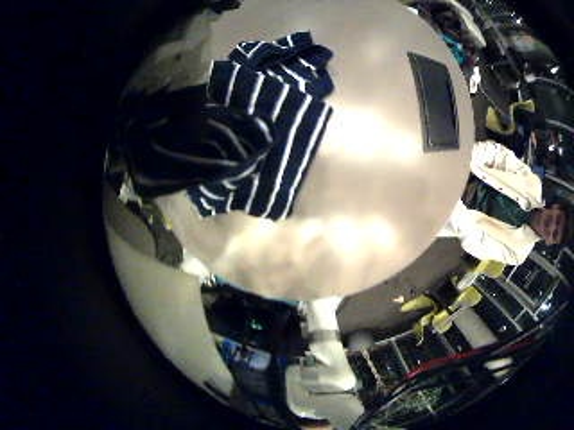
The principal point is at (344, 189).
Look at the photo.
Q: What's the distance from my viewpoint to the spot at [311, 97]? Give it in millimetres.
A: Approx. 176 millimetres.
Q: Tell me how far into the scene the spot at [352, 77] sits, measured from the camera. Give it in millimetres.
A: Approx. 189 millimetres.
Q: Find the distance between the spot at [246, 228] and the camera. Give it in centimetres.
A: Approx. 21.8 centimetres.
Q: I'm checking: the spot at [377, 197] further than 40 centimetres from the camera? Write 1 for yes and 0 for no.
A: 0
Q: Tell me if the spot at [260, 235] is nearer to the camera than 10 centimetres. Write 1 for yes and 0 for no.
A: 0
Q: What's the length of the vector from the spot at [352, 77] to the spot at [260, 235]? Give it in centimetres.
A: Approx. 33.4 centimetres.
